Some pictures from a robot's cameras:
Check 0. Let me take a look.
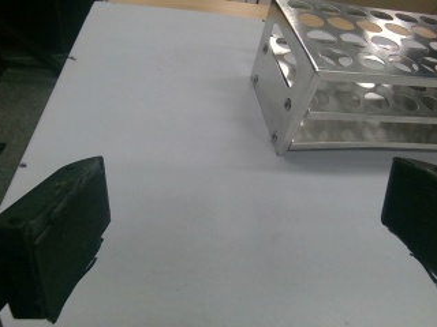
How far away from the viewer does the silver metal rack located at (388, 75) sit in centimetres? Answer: Around 17.5 cm.
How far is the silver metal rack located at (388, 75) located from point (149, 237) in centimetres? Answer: Around 16.7 cm.
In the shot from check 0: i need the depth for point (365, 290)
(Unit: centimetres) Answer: Around 16.3 cm.
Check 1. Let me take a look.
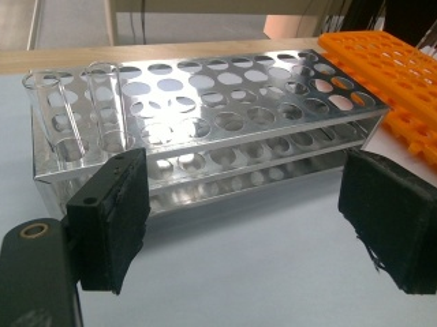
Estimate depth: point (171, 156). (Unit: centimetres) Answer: Around 16.6 cm.
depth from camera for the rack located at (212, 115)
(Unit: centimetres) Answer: Around 19.0 cm.
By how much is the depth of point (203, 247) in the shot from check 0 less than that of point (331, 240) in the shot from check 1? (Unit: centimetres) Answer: 5.9 cm.
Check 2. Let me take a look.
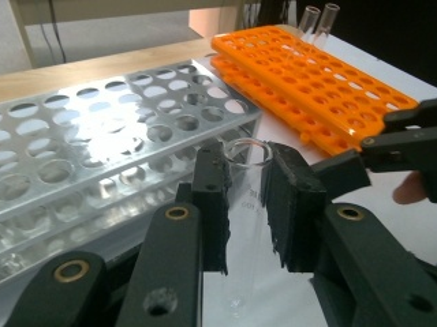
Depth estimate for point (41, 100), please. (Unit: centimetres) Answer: Around 21.9 cm.
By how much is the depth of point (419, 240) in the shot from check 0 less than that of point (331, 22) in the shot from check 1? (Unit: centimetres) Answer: 160.0 cm.
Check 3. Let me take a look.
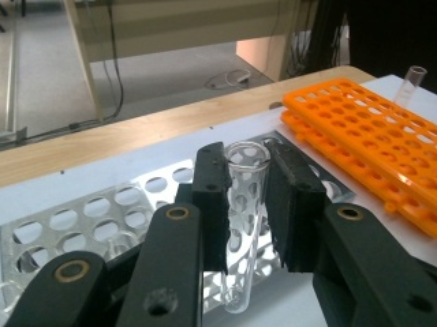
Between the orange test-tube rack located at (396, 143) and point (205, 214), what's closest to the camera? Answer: Point (205, 214).
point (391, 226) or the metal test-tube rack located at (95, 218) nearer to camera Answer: The metal test-tube rack located at (95, 218).
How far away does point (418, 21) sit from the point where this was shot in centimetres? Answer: Around 104.8 cm.
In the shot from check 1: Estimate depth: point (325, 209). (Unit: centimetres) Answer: Around 24.6 cm.
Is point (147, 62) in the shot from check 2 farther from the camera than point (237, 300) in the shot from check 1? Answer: Yes.
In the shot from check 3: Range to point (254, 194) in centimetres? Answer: Around 10.6 cm.
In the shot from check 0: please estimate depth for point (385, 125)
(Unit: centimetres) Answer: Around 22.4 cm.
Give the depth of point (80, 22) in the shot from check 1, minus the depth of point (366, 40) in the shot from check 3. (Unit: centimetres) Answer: 70.6 cm.
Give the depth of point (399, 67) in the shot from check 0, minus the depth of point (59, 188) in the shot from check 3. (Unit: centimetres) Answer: -14.2 cm.
